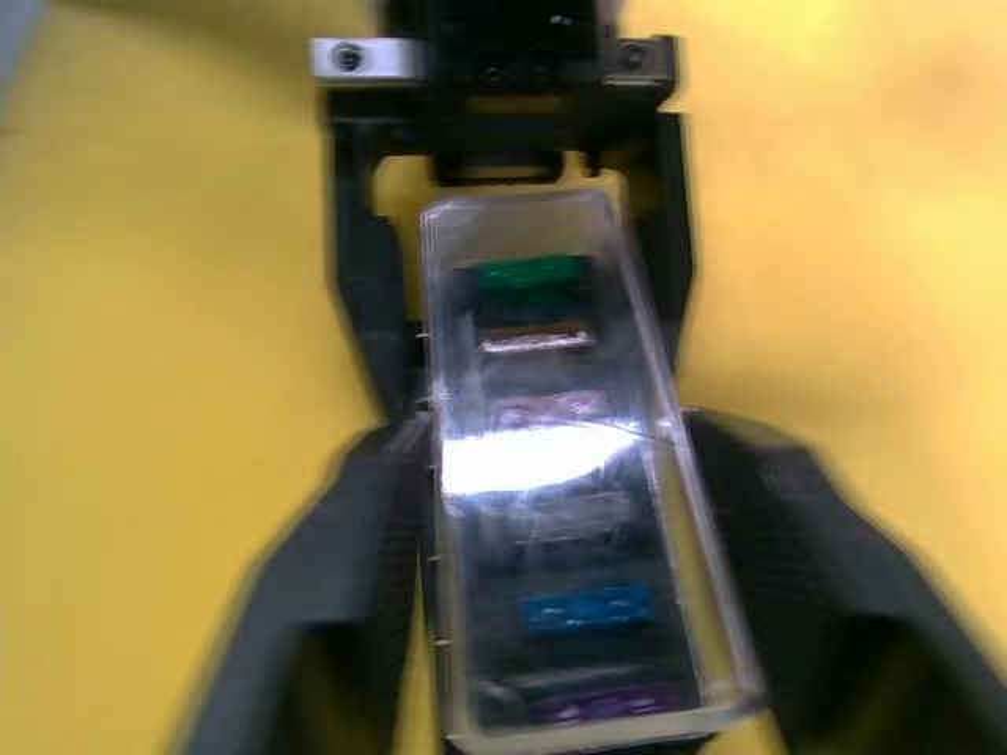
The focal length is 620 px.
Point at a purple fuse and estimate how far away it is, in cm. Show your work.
Pixel: (649, 699)
Opposite edges: (536, 713), (675, 695)
Span in the image = sqrt((675 - 536)**2 + (713 - 695)**2) = 140 px
Actual span ~ 1.8 cm
Distance from the camera = focal length * actual span / span in the image = 620 * 1.8 / 140 = 8.0 cm
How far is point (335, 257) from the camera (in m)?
0.123
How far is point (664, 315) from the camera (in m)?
0.131
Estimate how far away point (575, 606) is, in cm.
8.6
